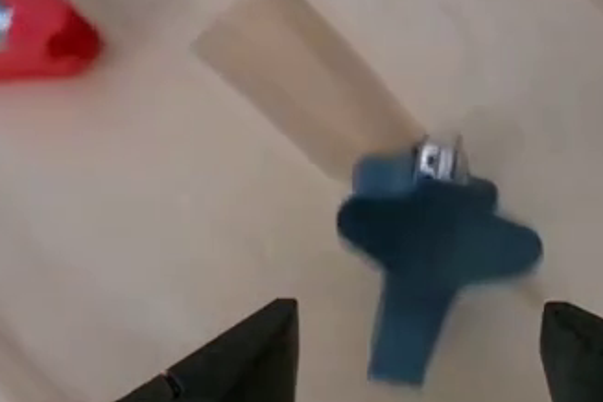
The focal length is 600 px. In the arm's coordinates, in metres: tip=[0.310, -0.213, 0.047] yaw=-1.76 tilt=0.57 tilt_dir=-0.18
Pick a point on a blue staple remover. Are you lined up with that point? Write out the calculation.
Blue staple remover: at (426, 259)
Spot straight below the gripper: (419, 343)
Error right in the picture ≈ 0.000 m
Error up in the picture ≈ 0.016 m
Picture right, in the arm's axes = (cos(yaw), sin(yaw)) = (cos(-1.76), sin(-1.76)) = (-0.188, -0.982)
Picture up, in the arm's axes = (-sin(yaw), cos(yaw)) = (0.982, -0.188)
Move = error right × picture right + error up × picture up = 0.000 × (-0.188, -0.982) + 0.016 × (0.982, -0.188) = (0.016, -0.003) m
Target = tip + move = (0.310, -0.213) + (0.016, -0.003) = (0.326, -0.216) m
Distance to move = √(0.016² + (-0.003)²) = 0.016 m
Lined up (within 0.02 m)? 0.016 < 0.02, so yes
